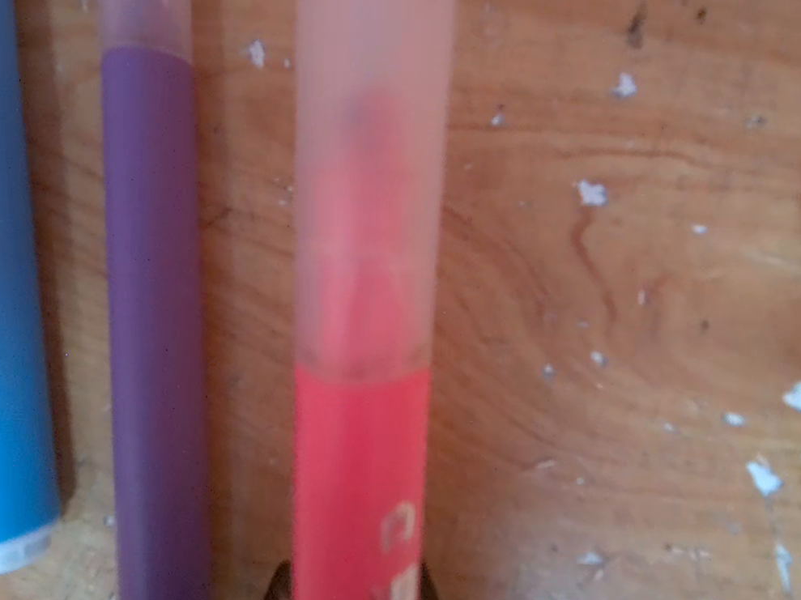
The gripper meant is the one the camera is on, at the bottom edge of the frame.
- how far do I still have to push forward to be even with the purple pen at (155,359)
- Approx. 1.5 cm.
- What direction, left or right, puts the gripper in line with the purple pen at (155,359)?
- Left.
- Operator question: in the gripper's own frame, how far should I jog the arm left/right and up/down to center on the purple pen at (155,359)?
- Left: 3.0 cm / up: 3.5 cm.
